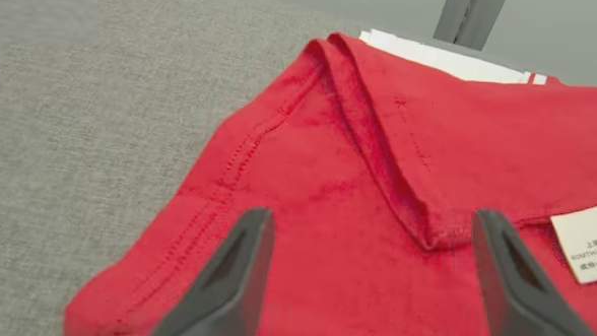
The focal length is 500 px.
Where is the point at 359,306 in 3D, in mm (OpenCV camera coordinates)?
(22, 47, 166)

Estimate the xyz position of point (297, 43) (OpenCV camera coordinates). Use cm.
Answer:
(0.1, -7.8, 31.2)

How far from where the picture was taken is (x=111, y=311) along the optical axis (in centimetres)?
14.8

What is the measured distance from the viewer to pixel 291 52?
0.981 feet

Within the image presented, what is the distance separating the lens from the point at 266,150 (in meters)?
0.208

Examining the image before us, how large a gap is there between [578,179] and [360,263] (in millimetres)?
110

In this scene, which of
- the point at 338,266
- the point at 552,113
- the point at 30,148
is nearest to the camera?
the point at 338,266

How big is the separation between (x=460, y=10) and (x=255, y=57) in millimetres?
457

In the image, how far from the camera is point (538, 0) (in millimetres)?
624

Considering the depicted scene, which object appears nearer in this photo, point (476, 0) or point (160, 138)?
point (160, 138)

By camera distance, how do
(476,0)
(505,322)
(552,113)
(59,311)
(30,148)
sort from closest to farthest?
(505,322) < (59,311) < (30,148) < (552,113) < (476,0)

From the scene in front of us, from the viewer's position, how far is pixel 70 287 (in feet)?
0.524

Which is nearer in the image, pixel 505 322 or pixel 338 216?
pixel 505 322

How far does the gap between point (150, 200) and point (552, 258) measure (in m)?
0.158

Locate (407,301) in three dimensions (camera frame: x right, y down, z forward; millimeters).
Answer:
(39, 47, 169)

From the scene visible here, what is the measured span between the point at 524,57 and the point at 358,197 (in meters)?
0.579

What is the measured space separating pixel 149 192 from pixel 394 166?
3.81 inches

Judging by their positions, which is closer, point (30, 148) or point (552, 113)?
point (30, 148)

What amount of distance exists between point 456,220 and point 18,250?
15.3 cm

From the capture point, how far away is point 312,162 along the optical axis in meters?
0.209

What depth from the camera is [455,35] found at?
2.180 ft

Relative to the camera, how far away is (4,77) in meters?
0.233

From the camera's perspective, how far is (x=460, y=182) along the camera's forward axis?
0.659ft
